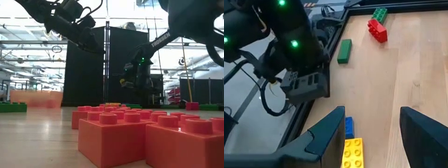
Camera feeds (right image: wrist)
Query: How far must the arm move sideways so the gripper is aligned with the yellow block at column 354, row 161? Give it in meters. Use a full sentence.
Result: The lateral offset of the yellow block at column 354, row 161 from the gripper fingertips is 0.013m to the left.
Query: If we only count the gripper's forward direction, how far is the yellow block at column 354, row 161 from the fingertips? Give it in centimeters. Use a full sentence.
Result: Counting only the direction the gripper points, the yellow block at column 354, row 161 is ahead of the jaw tips by 12.9cm.
